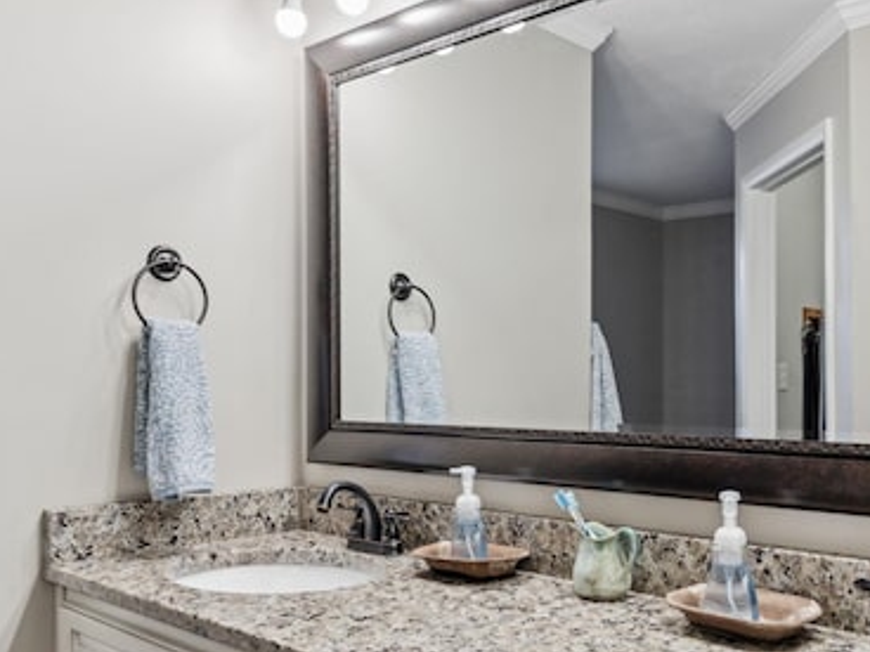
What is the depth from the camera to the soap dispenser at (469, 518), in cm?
155.5
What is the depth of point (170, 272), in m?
1.84
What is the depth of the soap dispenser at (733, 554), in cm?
118.9
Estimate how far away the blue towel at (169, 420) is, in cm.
177.1
